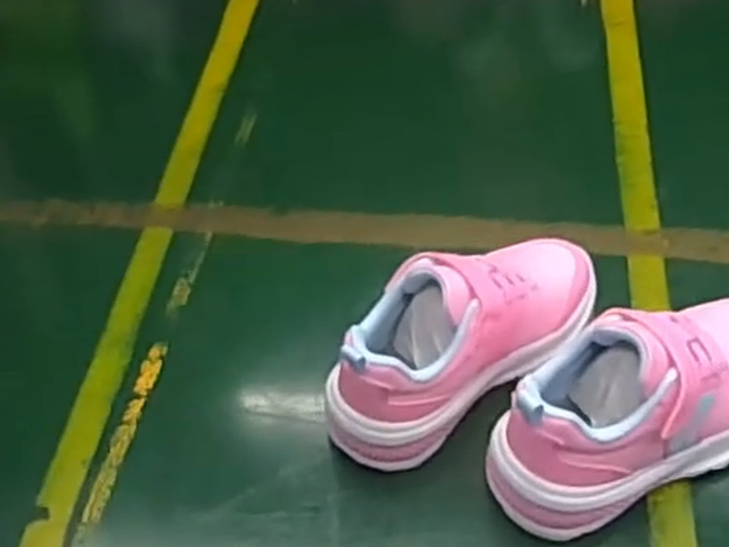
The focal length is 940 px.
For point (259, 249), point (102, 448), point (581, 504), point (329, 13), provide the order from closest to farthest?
1. point (581, 504)
2. point (102, 448)
3. point (259, 249)
4. point (329, 13)

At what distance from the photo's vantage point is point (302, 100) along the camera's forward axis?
3.445ft

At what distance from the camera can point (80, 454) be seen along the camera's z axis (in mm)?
577

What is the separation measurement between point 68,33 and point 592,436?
2.733ft

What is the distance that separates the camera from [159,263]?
677 millimetres

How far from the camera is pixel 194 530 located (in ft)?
1.792

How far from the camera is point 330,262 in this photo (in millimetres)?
723

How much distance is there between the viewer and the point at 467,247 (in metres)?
0.691

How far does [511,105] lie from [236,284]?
516 millimetres

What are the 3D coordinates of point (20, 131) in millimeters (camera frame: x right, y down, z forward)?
(-436, -180, 1176)

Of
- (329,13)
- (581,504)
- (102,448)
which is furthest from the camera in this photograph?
(329,13)

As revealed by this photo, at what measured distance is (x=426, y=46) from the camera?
3.444 ft

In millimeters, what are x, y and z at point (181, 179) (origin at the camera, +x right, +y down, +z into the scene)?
(-146, -74, 738)

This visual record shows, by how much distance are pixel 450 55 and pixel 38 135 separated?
1.746ft

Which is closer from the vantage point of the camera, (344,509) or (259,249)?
(344,509)

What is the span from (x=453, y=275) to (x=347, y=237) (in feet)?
0.590

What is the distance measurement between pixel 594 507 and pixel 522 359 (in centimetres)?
10.1

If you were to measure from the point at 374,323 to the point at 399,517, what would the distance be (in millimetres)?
112

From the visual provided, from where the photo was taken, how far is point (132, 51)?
3.663ft

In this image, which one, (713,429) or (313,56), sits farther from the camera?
(313,56)

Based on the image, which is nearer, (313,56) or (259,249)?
(259,249)

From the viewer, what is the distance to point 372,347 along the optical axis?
0.528 meters

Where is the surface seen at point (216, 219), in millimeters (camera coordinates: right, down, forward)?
(-112, -41, 706)
